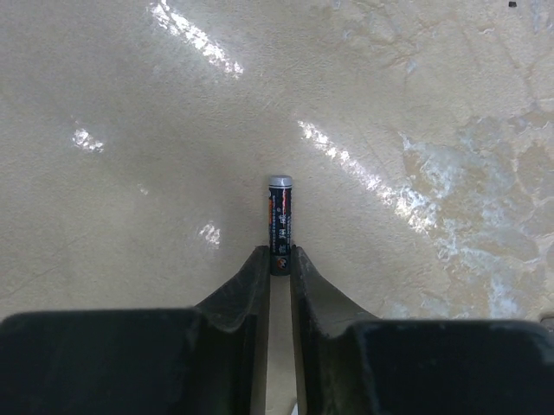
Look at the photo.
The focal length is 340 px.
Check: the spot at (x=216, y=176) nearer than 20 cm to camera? Yes.
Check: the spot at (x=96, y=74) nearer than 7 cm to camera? No.
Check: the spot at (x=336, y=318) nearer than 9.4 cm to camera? Yes.
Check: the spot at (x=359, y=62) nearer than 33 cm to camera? Yes.
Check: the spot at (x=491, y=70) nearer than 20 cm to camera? Yes.
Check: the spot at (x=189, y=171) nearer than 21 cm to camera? Yes.
